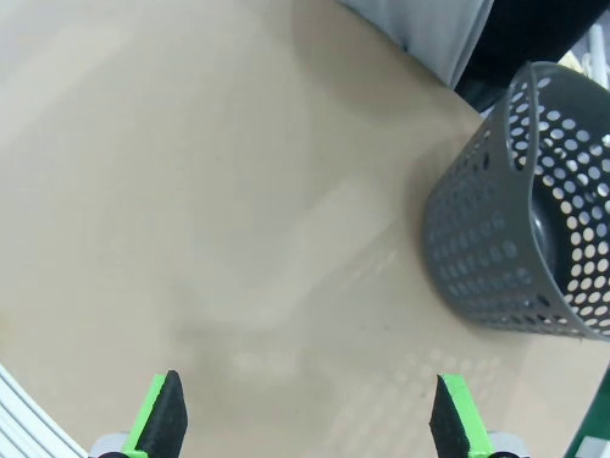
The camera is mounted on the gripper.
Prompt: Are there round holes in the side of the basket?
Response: Yes, the basket's side is covered in round holes.

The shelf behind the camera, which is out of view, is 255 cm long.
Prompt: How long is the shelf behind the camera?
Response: The shelf behind the camera is 255 cm long.

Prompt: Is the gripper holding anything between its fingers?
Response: No, there is nothing between the gripper's fingers.

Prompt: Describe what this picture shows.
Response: A gripper with black and bright green fingers is over a plain beige surface, with a dark grey perforated basket on the right and some grey and black material at the top.

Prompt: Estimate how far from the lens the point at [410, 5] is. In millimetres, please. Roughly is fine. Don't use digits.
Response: Four hundred fifty-six millimetres

